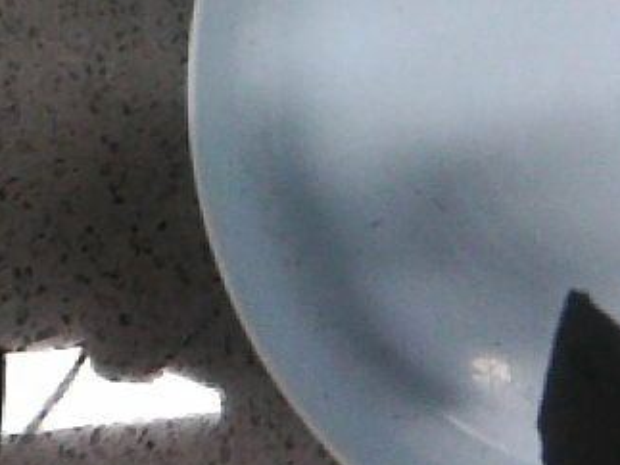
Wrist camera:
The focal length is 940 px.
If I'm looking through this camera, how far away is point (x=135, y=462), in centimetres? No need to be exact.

19 cm

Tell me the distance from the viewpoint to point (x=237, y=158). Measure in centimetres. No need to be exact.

17 cm

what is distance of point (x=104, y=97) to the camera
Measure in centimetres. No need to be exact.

18 cm

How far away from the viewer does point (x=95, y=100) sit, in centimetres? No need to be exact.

18 cm

